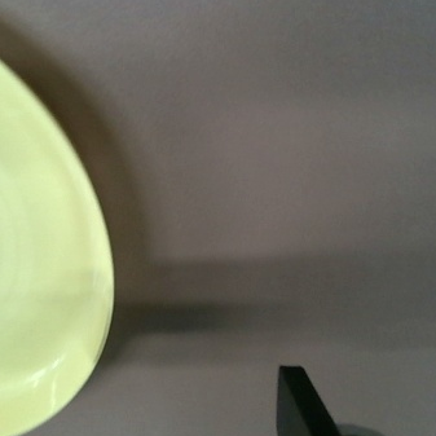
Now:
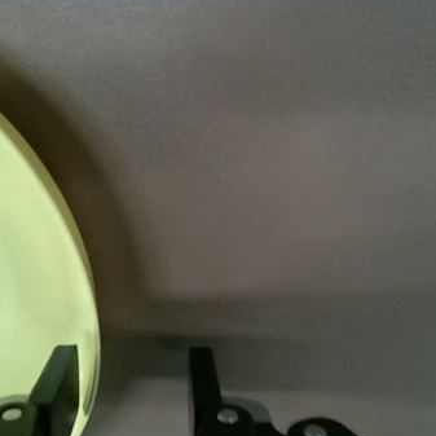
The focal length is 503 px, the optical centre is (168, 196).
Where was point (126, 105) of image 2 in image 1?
[136, 80]
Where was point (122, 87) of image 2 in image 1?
[133, 64]
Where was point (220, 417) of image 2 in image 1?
on the gripper
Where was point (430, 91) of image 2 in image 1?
[391, 70]
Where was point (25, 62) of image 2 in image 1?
[48, 42]
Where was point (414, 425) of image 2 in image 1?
[378, 357]
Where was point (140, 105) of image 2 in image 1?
[149, 80]
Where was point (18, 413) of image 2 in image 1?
on the gripper
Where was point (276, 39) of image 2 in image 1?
[266, 25]
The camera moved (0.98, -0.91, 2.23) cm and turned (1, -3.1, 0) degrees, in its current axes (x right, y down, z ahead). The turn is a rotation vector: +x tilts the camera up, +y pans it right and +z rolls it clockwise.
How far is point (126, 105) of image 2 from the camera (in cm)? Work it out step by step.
Match in image 1: (136, 80)
Lens distortion: small
Without the rotation = (136, 80) rotated by (-1, 3.1, 0) degrees = (163, 89)
Disparity in x = 163 - 126 = 37 px
Pixels from centre = 163 - 168 = -5 px
Depth = (focal length * move right - pixels from centre * move ahead) / disparity = (503 * 0.98 - (-5) * 2.23) / 37 = (492.94 - (-11.15)) / 37 = 504.09 / 37 = 13.6 cm
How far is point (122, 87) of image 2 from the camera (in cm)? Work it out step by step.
Match in image 1: (133, 64)
Lens distortion: small
Without the rotation = (133, 64) rotated by (-1, 3.1, 0) degrees = (160, 74)
Disparity in x = 160 - 122 = 38 px
Pixels from centre = 160 - 168 = -8 px
Depth = (focal length * move right - pixels from centre * move ahead) / disparity = (503 * 0.98 - (-8) * 2.23) / 38 = (492.94 - (-17.84)) / 38 = 510.78 / 38 = 13.4 cm
